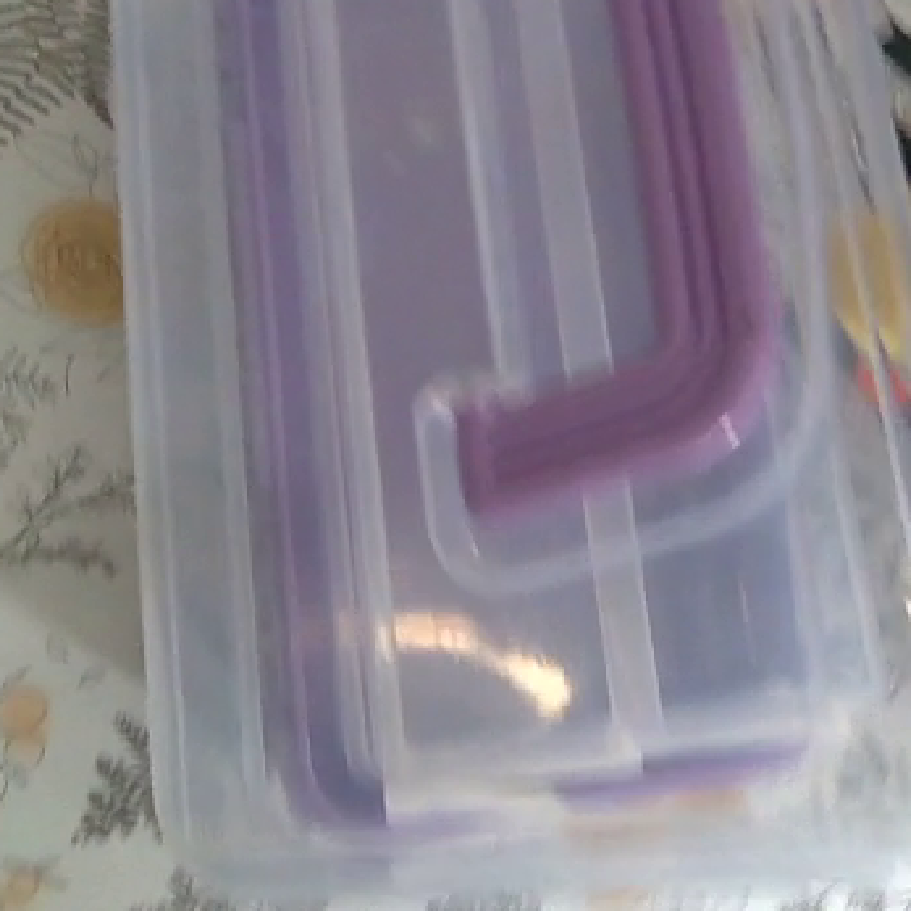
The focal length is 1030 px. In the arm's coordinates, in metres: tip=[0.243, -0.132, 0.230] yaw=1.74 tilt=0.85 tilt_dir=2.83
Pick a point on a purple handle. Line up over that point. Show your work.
Purple handle: pixel (673, 408)
Spot straight below the gripper: (118, 725)
Gap right in the picture ≈ 0.050 m
Gap up in the picture ≈ 0.049 m
Picture right, in the arm's axes = (cos(yaw), sin(yaw)) = (cos(1.74), sin(1.74)) = (-0.168, 0.986)
Picture up, in the arm's axes = (-sin(yaw), cos(yaw)) = (-0.986, -0.168)
Move = gap right × picture right + gap up × picture up = 0.050 × (-0.168, 0.986) + 0.049 × (-0.986, -0.168) = (-0.057, 0.041) m
New position = tip + move = (0.243, -0.132) + (-0.057, 0.041) = (0.186, -0.091) m
Distance to move = √((-0.057)² + 0.041²) = 0.070 m
Lined up already (within 0.02 m)? 0.070 ≥ 0.02, so no
